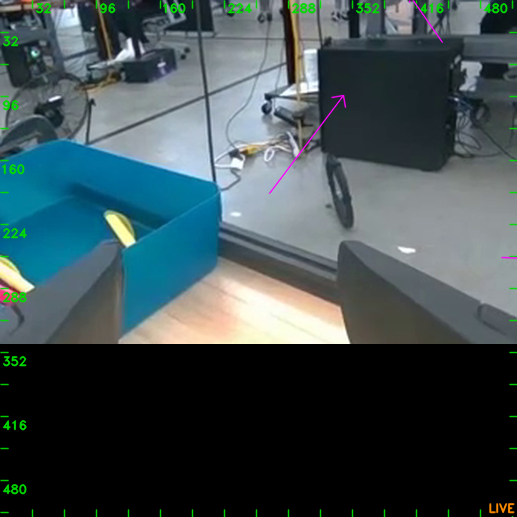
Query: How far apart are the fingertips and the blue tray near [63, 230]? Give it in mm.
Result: approximately 420 mm
